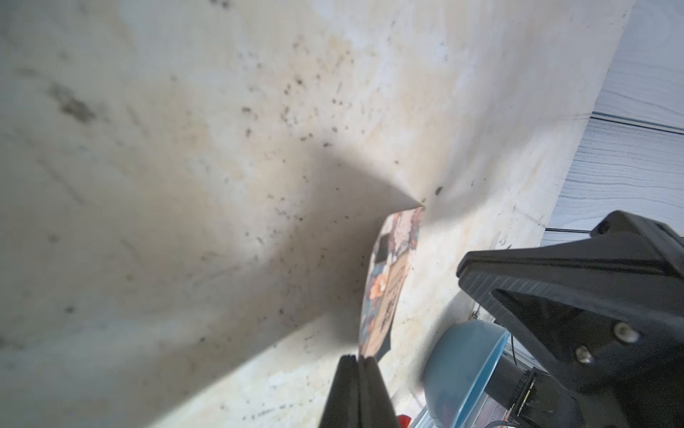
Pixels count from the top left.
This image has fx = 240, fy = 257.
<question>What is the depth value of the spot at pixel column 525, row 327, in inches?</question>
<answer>roughly 4.5 inches</answer>
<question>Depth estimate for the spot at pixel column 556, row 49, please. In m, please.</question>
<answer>roughly 0.182 meters</answer>
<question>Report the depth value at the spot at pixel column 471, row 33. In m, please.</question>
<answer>roughly 0.104 meters</answer>
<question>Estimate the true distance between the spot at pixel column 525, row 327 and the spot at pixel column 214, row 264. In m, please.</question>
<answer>roughly 0.136 meters</answer>
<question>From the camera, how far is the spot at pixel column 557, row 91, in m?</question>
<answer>roughly 0.222 meters</answer>
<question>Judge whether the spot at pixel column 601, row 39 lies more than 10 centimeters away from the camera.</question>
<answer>yes</answer>
